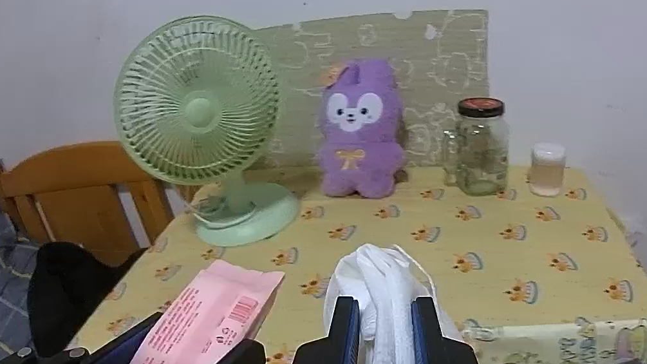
In the real world, the longest dimension of the purple plush bunny at (x=362, y=156) is about 22.1 centimeters.
A gripper closing on the purple plush bunny at (x=362, y=156) needs an opening of about 11.9 centimeters.
By my estimate, the purple plush bunny at (x=362, y=156) is 60.1 centimeters from the camera.
Between the green desk fan at (x=197, y=92) and the cartoon-print fabric box at (x=552, y=363), the one closer to the camera is the cartoon-print fabric box.
